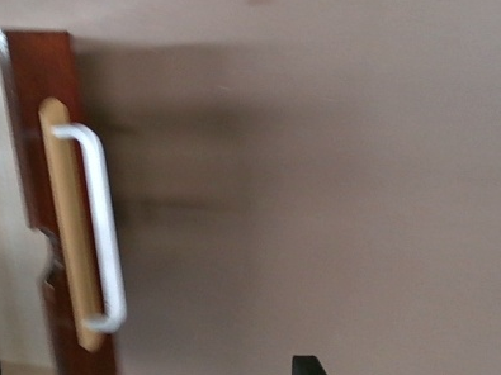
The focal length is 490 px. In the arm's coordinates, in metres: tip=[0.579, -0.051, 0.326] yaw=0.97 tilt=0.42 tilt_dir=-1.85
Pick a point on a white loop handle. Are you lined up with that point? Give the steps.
White loop handle: pixel (98, 227)
Going straight down, the gripper lands at: (303, 145)
Offset right in the image ≈ -0.132 m
Offset up in the image ≈ -0.046 m
Image right, in the arm's axes = (cos(yaw), sin(yaw)) = (cos(0.97), sin(0.97)) = (0.565, 0.825)
Image up, in the arm's axes = (-sin(yaw), cos(yaw)) = (-0.825, 0.565)
Move = offset right · image right + offset up · image up = -0.132 · (0.565, 0.825) + (-0.046) · (-0.825, 0.565) = (-0.037, -0.135) m
New position = tip + move = (0.579, -0.051) + (-0.037, -0.135) = (0.542, -0.186) m
Distance to move = √((-0.037)² + (-0.135)²) = 0.140 m
Lined up (within 0.02 m)? 0.140 ≥ 0.02, so no
